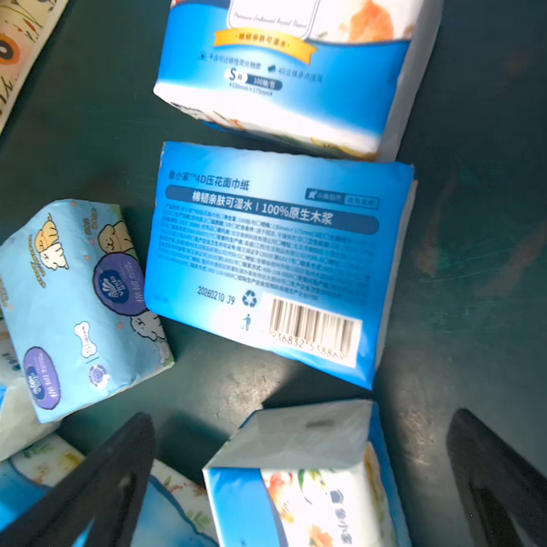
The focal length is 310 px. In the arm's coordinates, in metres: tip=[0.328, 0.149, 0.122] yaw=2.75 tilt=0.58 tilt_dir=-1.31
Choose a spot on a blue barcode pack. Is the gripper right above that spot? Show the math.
Blue barcode pack: at (273, 265)
Going straight down, the gripper lands at: (333, 379)
Offset right in the image ≈ -0.031 m
Offset up in the image ≈ 0.048 m
Image right, in the arm's axes = (cos(yaw), sin(yaw)) = (cos(2.75), sin(2.75)) = (-0.924, 0.382)
Image up, in the arm's axes = (-sin(yaw), cos(yaw)) = (-0.382, -0.924)
Move = offset right * image right + offset up * image up = -0.031 * (-0.924, 0.382) + 0.048 * (-0.382, -0.924) = (0.010, -0.056) m
Target = tip + move = (0.328, 0.149) + (0.010, -0.056) = (0.338, 0.093) m
Length of the move = sqrt(0.010^2 + (-0.056)^2) = 0.057 m
Lined up (within 0.02 m)? 0.057 >= 0.02, so no
